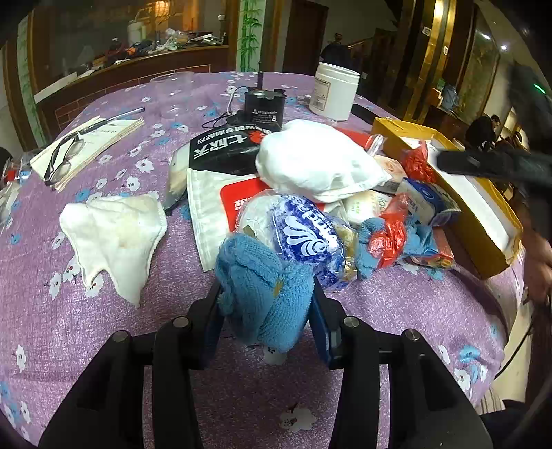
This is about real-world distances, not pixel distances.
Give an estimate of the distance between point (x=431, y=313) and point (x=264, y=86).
~538 mm
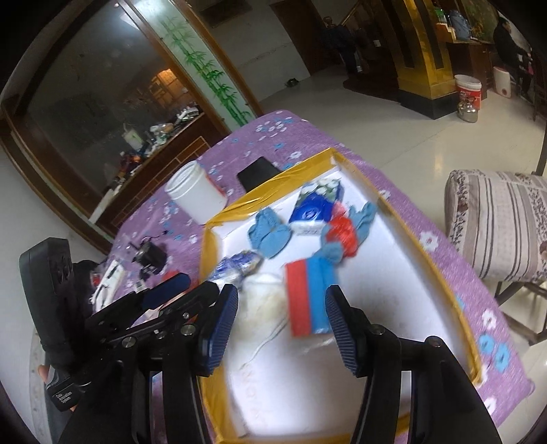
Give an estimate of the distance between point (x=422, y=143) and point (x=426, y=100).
~525 mm
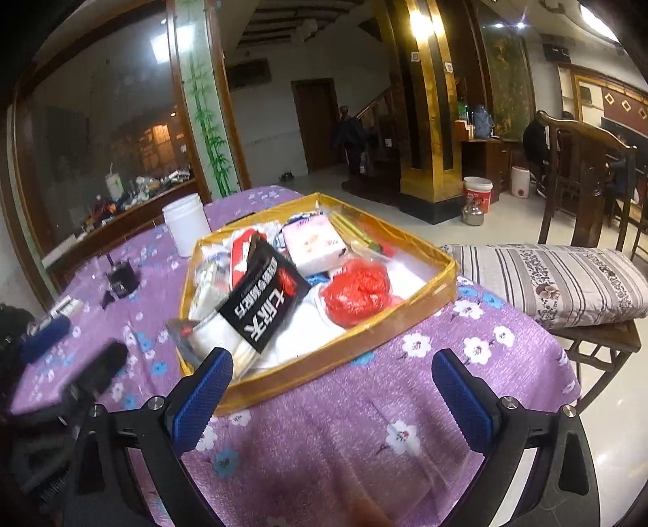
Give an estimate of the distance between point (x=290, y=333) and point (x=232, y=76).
~4806 mm
